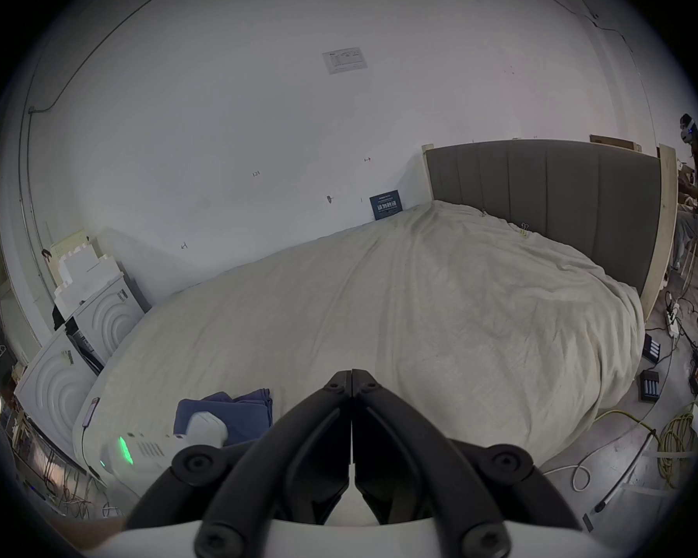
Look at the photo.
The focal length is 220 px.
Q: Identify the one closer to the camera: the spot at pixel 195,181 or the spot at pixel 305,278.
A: the spot at pixel 305,278
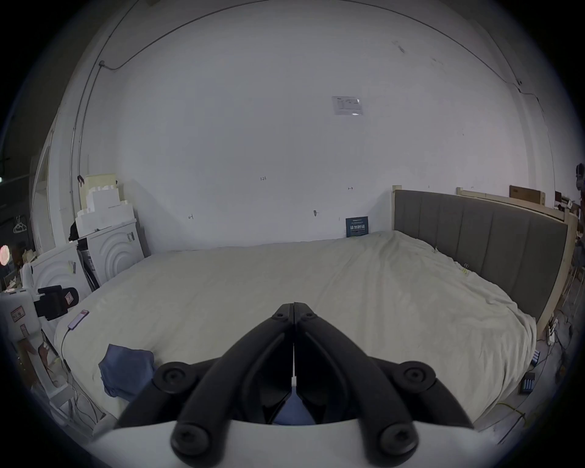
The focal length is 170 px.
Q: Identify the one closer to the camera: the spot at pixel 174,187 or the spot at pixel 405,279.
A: the spot at pixel 405,279
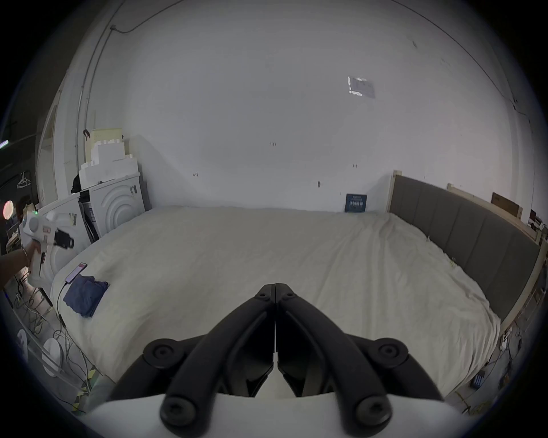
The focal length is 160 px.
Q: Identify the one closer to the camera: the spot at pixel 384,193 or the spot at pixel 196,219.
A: the spot at pixel 196,219
